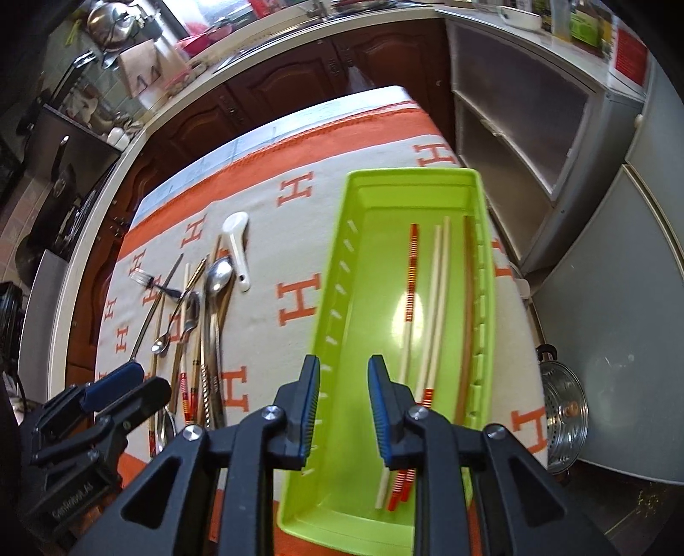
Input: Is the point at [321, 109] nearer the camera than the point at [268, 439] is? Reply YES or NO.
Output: NO
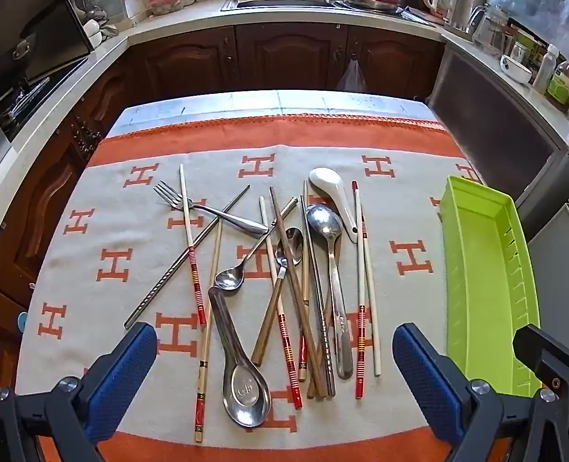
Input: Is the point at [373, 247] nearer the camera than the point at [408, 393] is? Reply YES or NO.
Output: NO
